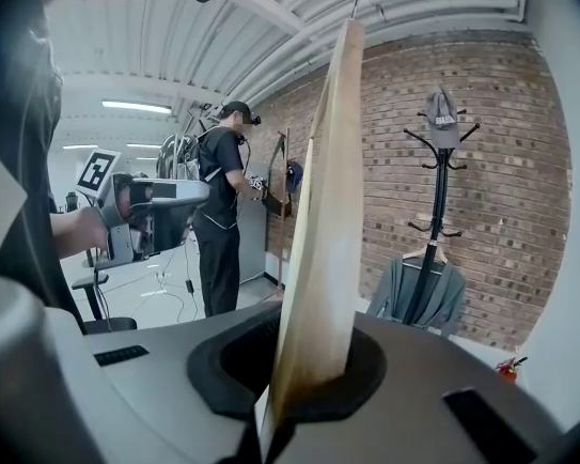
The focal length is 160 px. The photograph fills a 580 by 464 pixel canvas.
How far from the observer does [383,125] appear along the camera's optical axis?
92.8 cm

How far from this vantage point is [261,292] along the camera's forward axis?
1803 mm

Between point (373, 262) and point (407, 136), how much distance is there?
3.107 feet

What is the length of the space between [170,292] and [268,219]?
146.1cm

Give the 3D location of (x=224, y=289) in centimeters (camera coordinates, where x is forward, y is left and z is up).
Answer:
(98.0, 41.8, -37.0)

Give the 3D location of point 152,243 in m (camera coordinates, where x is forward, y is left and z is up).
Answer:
(0.191, 0.196, -0.019)

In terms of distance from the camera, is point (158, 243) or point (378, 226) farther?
point (378, 226)

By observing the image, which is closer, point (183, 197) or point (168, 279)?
point (183, 197)

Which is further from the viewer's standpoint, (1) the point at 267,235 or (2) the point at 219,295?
(1) the point at 267,235

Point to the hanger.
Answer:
(355, 3)

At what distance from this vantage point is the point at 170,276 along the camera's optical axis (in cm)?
182.4

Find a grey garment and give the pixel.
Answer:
(440, 294)

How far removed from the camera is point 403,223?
960 millimetres

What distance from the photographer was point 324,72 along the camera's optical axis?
1.17 metres

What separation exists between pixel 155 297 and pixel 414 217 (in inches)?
97.87

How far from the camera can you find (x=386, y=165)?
984mm

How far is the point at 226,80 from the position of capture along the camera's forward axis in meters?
1.80

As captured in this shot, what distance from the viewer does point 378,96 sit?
2.933 ft

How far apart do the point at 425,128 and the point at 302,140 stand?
111.4cm

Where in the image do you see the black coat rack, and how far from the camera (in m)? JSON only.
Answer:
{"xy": [439, 207], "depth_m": 0.586}
